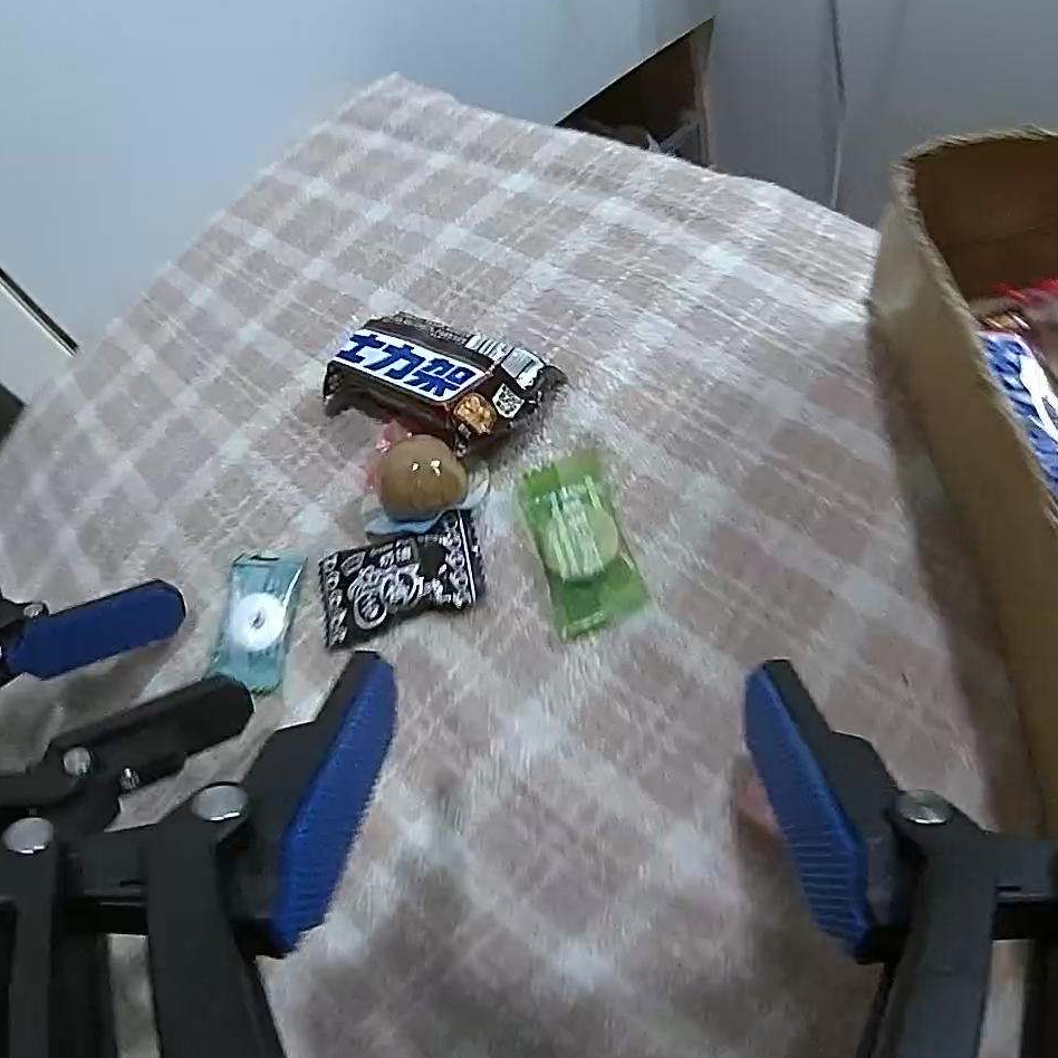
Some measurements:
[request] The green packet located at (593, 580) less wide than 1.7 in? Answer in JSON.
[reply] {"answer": true}
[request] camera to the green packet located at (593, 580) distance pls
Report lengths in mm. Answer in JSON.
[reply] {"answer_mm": 175}
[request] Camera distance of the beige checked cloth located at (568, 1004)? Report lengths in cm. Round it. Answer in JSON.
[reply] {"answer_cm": 13}
